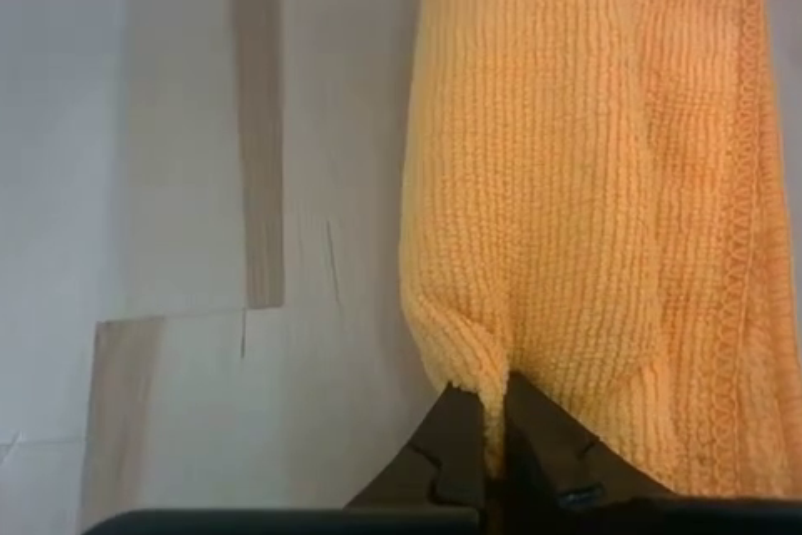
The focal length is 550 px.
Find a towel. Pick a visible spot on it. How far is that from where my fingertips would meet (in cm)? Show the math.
Where the fingertips would meet: at (477, 396), depth ≈ 10.9 cm
Towel: at (595, 236), depth ≈ 10.0 cm
Ahead = object depth − fingertip depth = 10.0 − 10.9 = -0.9 cm
Right of the fingertips ≈ 2.1 cm
Down from the fingertips ≈ -3.1 cm
Distance = √(ahead² + right² + down²) = √((-0.9)² + 2.1² + (-3.1)²) = 3.9 cm
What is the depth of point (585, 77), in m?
0.10
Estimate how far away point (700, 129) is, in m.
0.11
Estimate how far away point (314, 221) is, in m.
0.12
